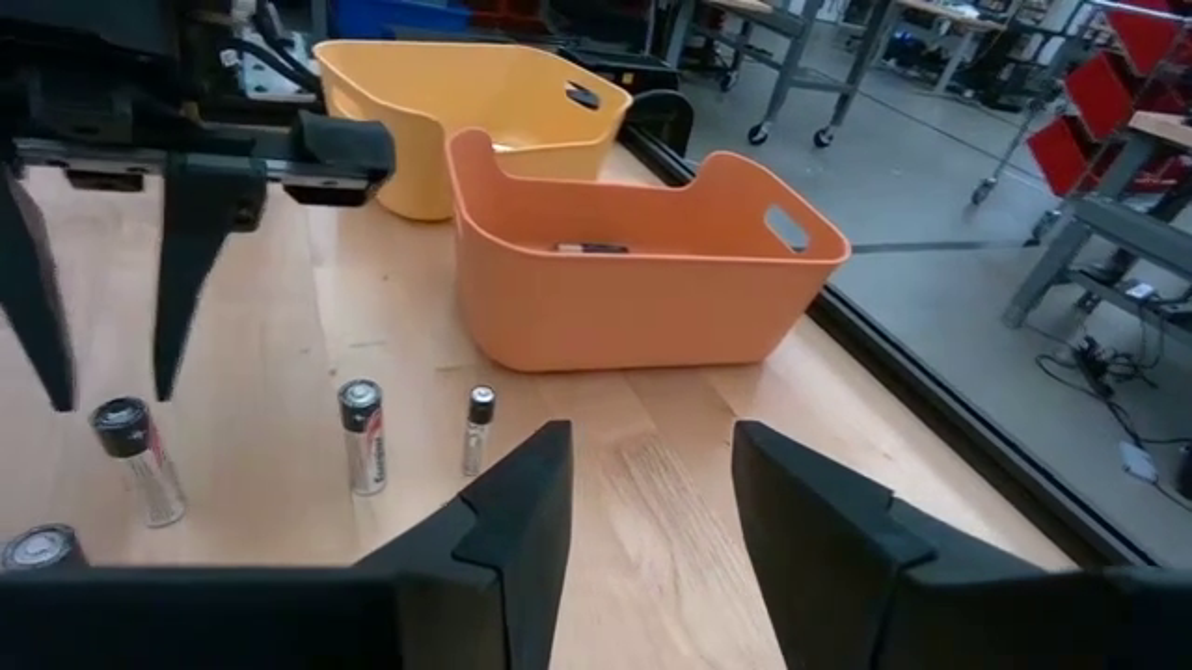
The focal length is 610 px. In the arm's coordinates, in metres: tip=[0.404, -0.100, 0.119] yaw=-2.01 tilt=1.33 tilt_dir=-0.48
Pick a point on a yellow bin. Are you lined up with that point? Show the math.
Yellow bin: at (429, 86)
Spot straight below the gripper: below the picture
Gap right in the picture ≈ -0.142 m
Gap up in the picture ≈ 0.422 m
Picture right, in the arm's axes = (cos(yaw), sin(yaw)) = (cos(-2.01), sin(-2.01)) = (-0.425, -0.905)
Picture up, in the arm's axes = (-sin(yaw), cos(yaw)) = (0.905, -0.425)
Move = gap right × picture right + gap up × picture up = -0.142 × (-0.425, -0.905) + 0.422 × (0.905, -0.425) = (0.442, -0.051) m
New position = tip + move = (0.404, -0.100) + (0.442, -0.051) = (0.846, -0.151) m
Distance to move = √(0.442² + (-0.051)²) = 0.445 m
Lined up (within 0.02 m)? 0.445 ≥ 0.02, so no
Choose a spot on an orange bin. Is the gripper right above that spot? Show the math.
Orange bin: at (693, 300)
Spot straight below the gripper: below the picture
Gap right in the picture ≈ 0.043 m
Gap up in the picture ≈ 0.169 m
Picture right, in the arm's axes = (cos(yaw), sin(yaw)) = (cos(-2.01), sin(-2.01)) = (-0.425, -0.905)
Picture up, in the arm's axes = (-sin(yaw), cos(yaw)) = (0.905, -0.425)
Move = gap right × picture right + gap up × picture up = 0.043 × (-0.425, -0.905) + 0.169 × (0.905, -0.425) = (0.135, -0.111) m
New position = tip + move = (0.404, -0.100) + (0.135, -0.111) = (0.539, -0.211) m
Distance to move = √(0.135² + (-0.111)²) = 0.175 m
Lined up (within 0.02 m)? 0.175 ≥ 0.02, so no
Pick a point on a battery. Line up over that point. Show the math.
Battery: at (362, 417)
Spot straight below the gripper: below the picture
Gap right in the picture ≈ -0.081 m
Gap up in the picture ≈ 0.074 m
Picture right, in the arm's axes = (cos(yaw), sin(yaw)) = (cos(-2.01), sin(-2.01)) = (-0.425, -0.905)
Picture up, in the arm's axes = (-sin(yaw), cos(yaw)) = (0.905, -0.425)
Move = gap right × picture right + gap up × picture up = -0.081 × (-0.425, -0.905) + 0.074 × (0.905, -0.425) = (0.101, 0.042) m
New position = tip + move = (0.404, -0.100) + (0.101, 0.042) = (0.505, -0.058) m
Distance to move = √(0.101² + 0.042²) = 0.109 m
Lined up before the move (within 0.02 m)? 0.109 ≥ 0.02, so no
